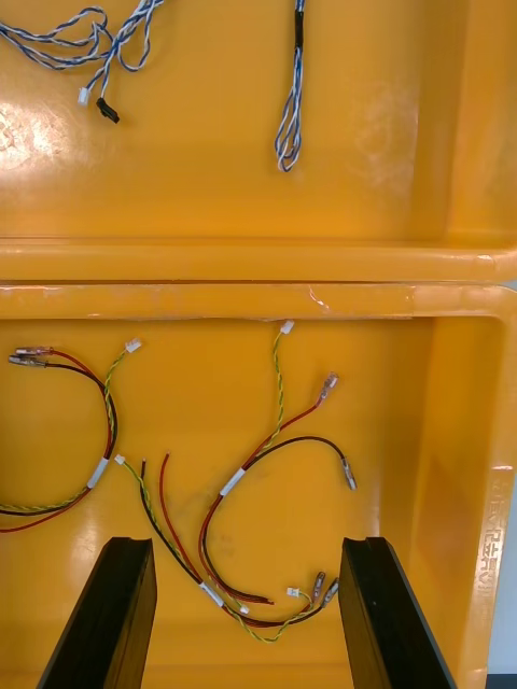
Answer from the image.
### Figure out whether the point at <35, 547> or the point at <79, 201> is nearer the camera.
point at <79, 201>

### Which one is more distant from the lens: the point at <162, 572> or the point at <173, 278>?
point at <162, 572>

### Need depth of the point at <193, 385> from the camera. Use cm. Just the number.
26.4

